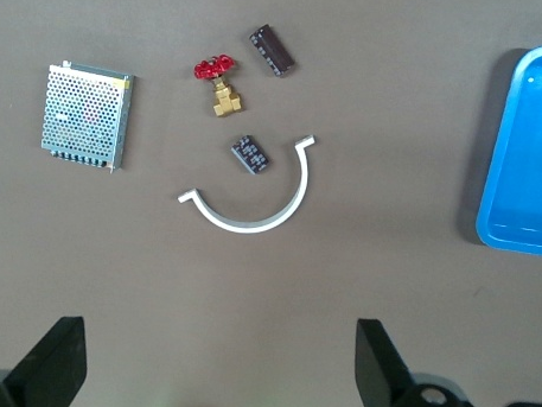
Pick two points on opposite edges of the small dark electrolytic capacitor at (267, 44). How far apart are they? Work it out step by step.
Actual size: about 6.3 cm
Endpoints: (257, 29), (287, 71)
Size in the image = sqrt((287 - 257)^2 + (71 - 29)^2) = 52 px
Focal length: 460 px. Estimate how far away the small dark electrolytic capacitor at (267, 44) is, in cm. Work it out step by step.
Depth = focal length * actual size / size in the image = 460 * 6.3 / 52 = 55.7 cm
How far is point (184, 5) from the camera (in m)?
0.594
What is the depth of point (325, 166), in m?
0.627
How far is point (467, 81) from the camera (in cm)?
59.4
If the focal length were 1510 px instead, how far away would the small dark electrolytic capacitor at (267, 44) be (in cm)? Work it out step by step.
Depth = focal length * actual size / size in the image = 1510 * 6.3 / 52 = 182.9 cm
